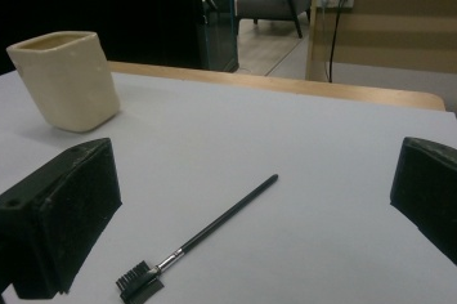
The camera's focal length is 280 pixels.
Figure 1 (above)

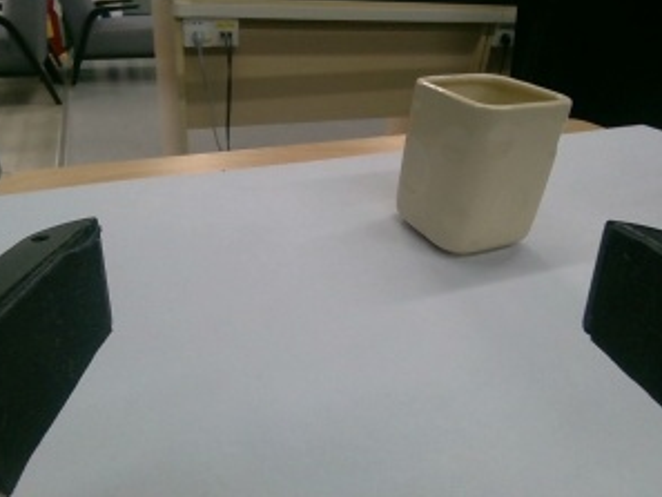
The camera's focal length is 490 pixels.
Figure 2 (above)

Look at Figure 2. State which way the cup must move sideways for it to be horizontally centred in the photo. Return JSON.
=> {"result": "left"}
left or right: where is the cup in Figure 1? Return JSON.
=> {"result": "left"}
